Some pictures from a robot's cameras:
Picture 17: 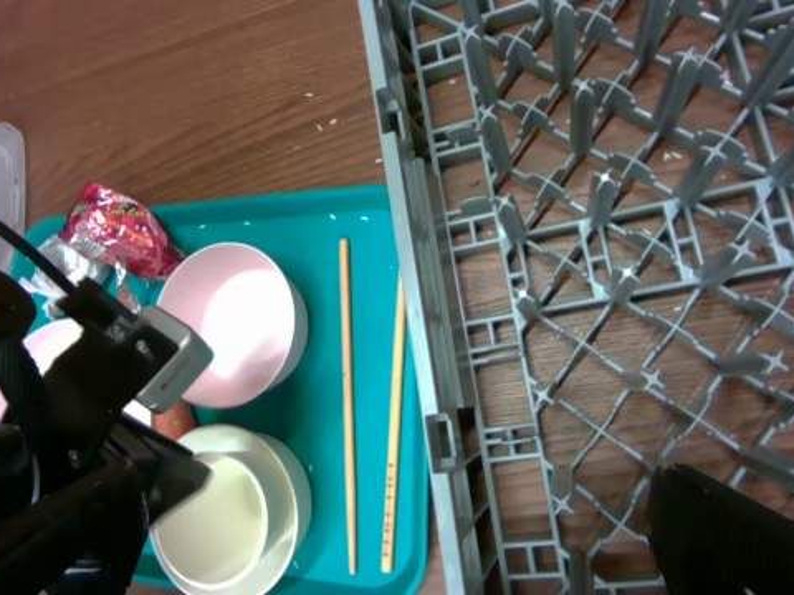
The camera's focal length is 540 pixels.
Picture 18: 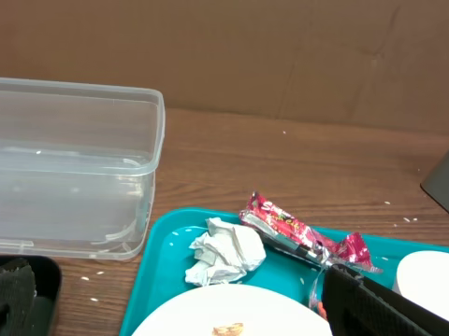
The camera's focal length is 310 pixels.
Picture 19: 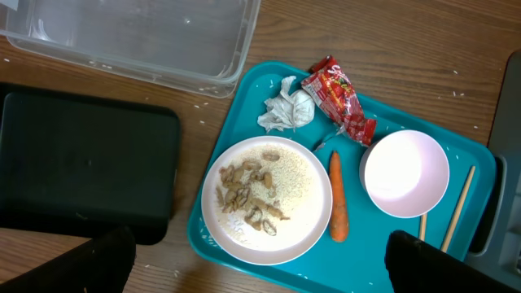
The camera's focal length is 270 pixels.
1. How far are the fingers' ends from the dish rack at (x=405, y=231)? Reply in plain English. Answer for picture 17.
It measures 21 cm.
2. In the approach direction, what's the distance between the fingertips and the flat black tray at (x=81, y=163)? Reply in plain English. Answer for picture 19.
26 cm or so.
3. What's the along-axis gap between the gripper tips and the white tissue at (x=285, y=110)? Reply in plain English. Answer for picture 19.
Something like 27 cm.
